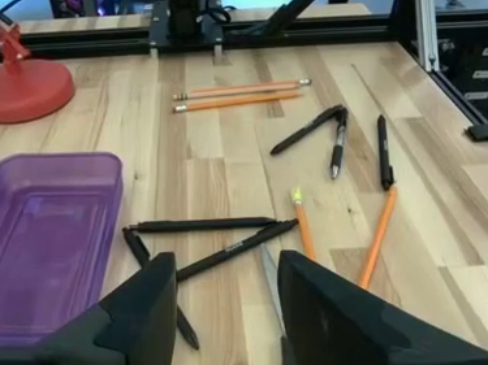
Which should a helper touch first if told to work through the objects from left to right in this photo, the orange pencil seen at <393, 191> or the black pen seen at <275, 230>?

the black pen

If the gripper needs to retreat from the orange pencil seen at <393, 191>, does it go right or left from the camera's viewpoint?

left

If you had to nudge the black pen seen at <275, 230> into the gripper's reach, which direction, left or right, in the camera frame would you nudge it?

left

